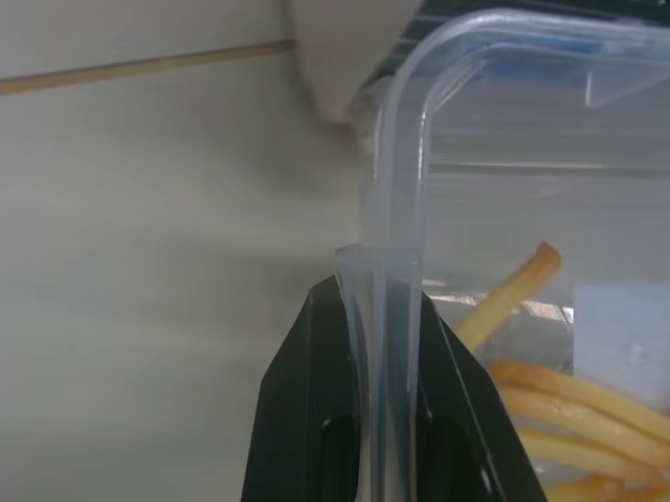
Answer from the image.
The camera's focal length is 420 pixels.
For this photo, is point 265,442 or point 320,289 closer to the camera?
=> Point 265,442
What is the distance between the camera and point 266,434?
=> 0.059 m
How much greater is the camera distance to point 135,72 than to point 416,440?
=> 0.117 m
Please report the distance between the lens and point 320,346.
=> 0.069 m
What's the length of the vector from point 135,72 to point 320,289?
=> 0.158 m
